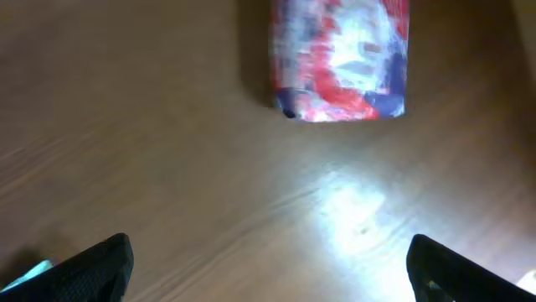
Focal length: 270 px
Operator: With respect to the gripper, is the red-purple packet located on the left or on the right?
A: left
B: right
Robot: B: right
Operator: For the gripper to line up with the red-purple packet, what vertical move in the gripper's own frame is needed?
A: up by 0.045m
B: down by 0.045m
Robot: A: up by 0.045m
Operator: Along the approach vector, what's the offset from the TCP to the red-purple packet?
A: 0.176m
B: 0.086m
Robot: A: 0.176m
